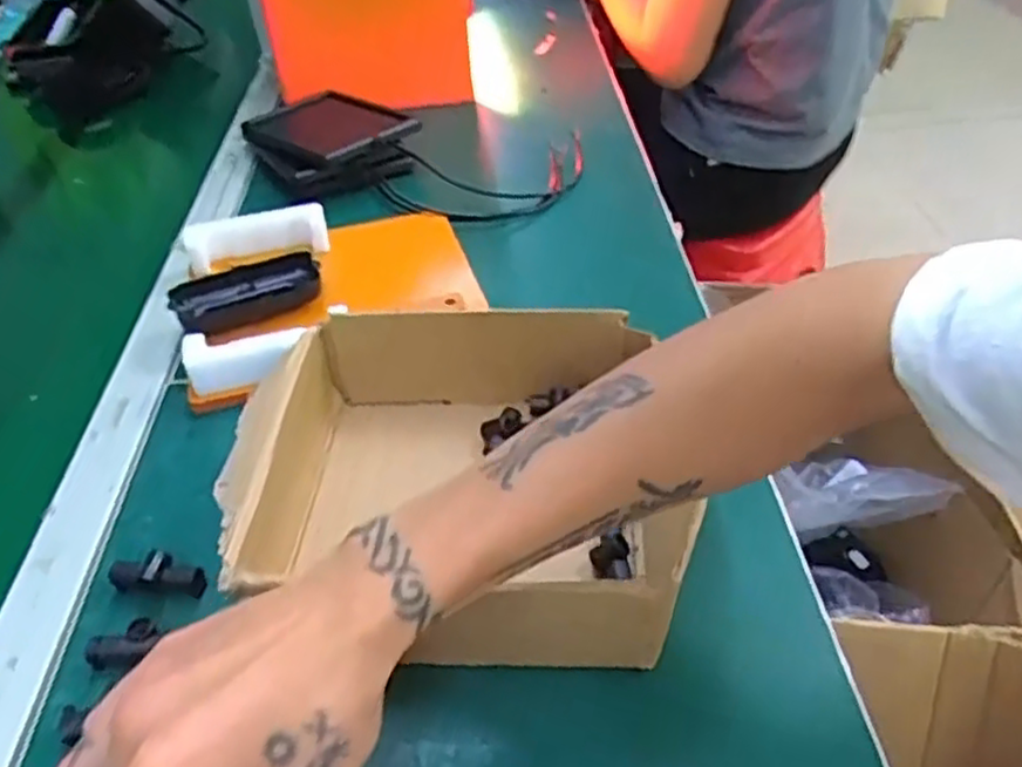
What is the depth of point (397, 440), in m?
0.432
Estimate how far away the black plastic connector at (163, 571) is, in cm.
45.0
